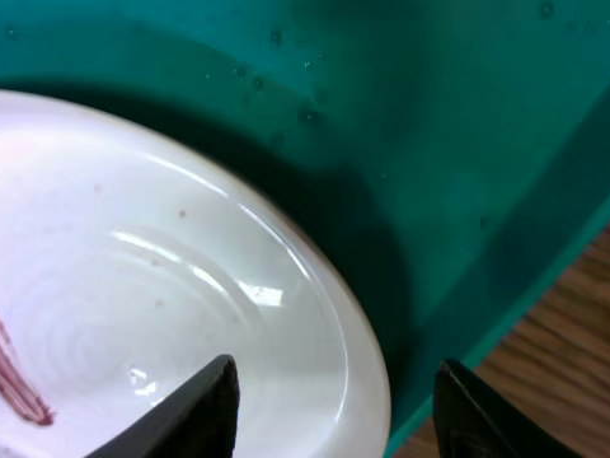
Should the camera pan left to bring the plate at pixel [98, 293] to the centre of the shot?
A: no
B: yes
Answer: B: yes
If this photo were mirrored left to right, would the part of the plate at pixel [98, 293] end up on the right half?
A: no
B: yes
Answer: B: yes
